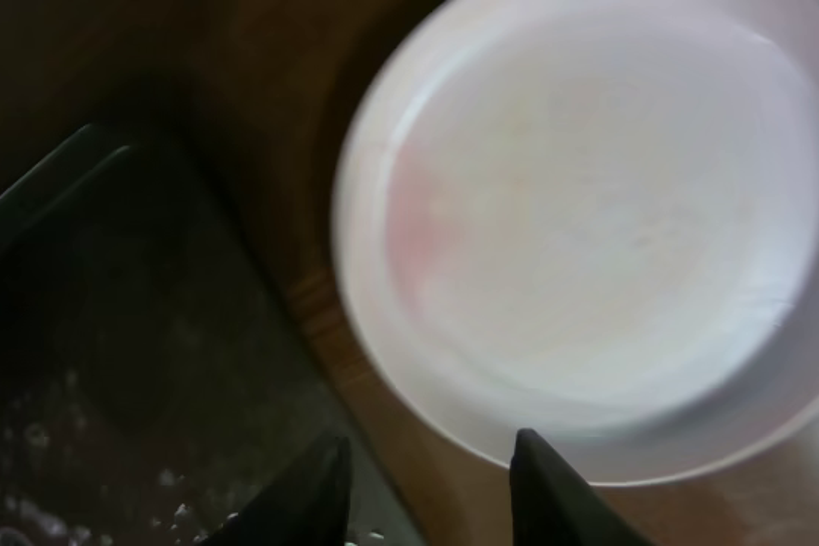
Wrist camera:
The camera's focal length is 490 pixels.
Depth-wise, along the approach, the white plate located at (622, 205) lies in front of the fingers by 11 centimeters.
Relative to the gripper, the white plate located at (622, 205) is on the right.
